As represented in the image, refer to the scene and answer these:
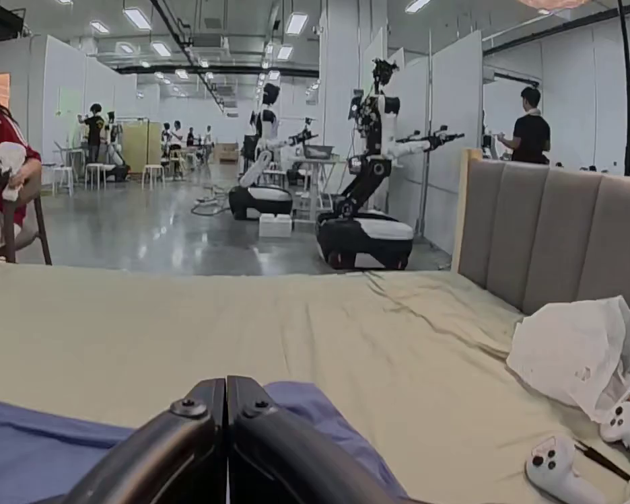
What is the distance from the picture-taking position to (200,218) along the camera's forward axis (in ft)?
13.65

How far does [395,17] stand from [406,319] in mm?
7276

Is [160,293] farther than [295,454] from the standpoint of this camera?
Yes

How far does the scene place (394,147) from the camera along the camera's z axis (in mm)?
2562

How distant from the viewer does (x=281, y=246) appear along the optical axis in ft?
10.70

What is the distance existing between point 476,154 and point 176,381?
102.3 centimetres

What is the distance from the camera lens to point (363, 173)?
274.6cm

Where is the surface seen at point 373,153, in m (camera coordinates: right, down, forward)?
(0.442, -0.708, 2.747)

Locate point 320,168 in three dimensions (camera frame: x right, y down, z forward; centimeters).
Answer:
(7.8, -102.1, 465.6)

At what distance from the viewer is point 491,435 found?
47.6 cm

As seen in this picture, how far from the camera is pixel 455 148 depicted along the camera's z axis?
292.6cm

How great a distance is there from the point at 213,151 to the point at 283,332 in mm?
6568

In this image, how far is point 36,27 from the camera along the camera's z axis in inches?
203.76

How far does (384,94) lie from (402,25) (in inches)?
200.32

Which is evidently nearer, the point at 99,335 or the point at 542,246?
the point at 99,335

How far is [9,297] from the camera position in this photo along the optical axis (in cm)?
69.5

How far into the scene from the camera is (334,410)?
0.51 m

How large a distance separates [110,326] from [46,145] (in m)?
6.29

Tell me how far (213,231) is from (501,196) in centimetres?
307.3

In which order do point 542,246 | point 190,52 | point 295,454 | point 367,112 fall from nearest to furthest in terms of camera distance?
point 295,454, point 542,246, point 367,112, point 190,52

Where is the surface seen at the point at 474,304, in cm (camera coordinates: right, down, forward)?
(40.2, 13.4, 91.6)

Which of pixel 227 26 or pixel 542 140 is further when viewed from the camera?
pixel 227 26

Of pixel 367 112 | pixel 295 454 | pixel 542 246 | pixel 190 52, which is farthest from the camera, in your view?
pixel 190 52
